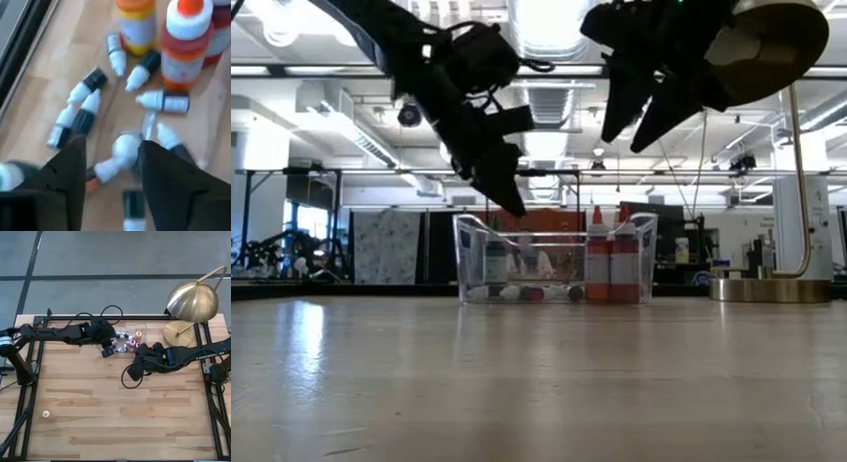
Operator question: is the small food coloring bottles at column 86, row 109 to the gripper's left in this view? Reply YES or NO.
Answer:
YES
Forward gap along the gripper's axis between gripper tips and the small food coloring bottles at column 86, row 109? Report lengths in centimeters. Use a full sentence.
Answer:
Moving straight along its axis, the tool tip reaches the level of the small food coloring bottles at column 86, row 109 after 13.2 centimeters.
